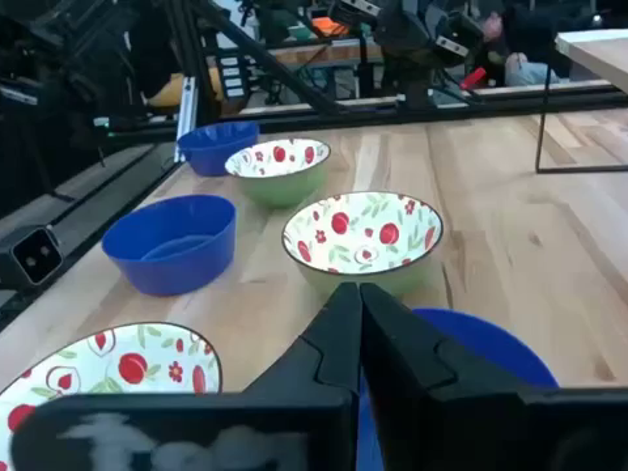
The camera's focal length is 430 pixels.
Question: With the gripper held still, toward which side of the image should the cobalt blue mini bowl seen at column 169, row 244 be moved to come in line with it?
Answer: Right.

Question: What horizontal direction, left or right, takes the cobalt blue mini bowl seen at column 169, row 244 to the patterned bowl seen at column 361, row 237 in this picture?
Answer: Right.

